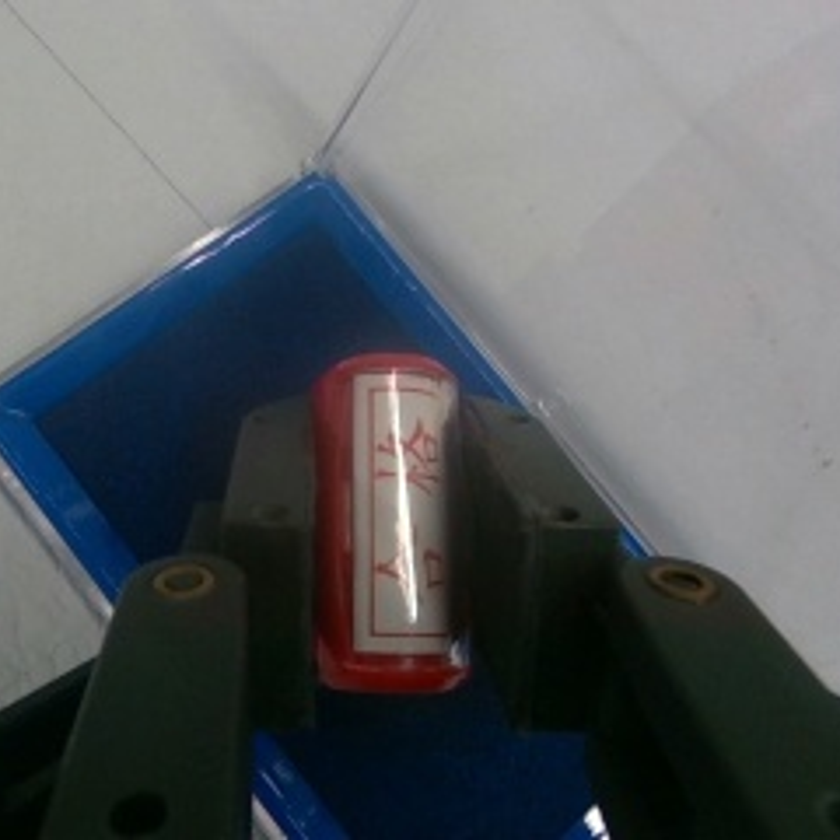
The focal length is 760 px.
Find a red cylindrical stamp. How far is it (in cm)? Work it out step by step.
Location: (386, 393)
Edges: (381, 354), (394, 690)
Span in pixels = sqrt((394 - 381)^2 + (690 - 354)^2) = 336 px
True span: about 3.9 cm
Depth = focal length * true span / span in pixels = 760 * 3.9 / 336 = 8.8 cm
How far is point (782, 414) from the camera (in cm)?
17.2
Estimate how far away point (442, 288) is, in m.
0.17
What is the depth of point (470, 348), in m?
0.15
